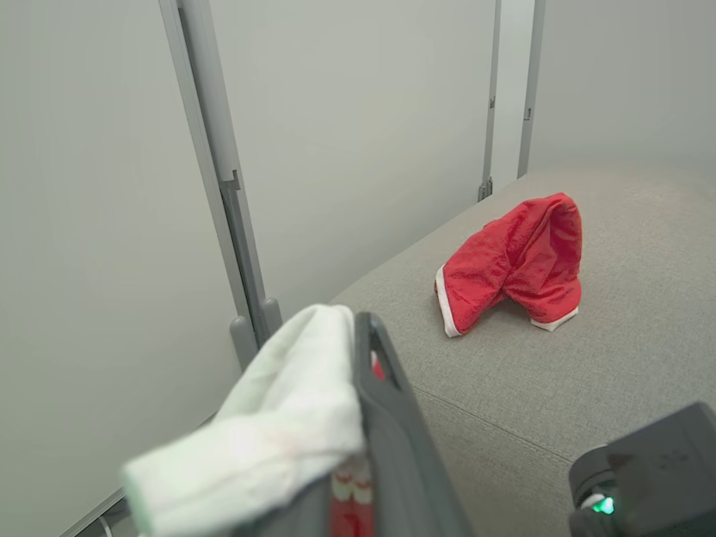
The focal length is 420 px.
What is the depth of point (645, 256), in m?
0.61
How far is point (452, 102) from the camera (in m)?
1.21
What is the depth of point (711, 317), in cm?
47.8
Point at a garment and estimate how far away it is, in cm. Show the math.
Pixel: (516, 260)
Opposite edges: (438, 269), (579, 260)
Size in the image = √((579 - 438)² + (269 - 260)²) = 141 px
Physical size ≈ 16.4 cm
Depth = focal length · physical size / size in the image = 420 · 16.4 / 141 = 48.9 cm
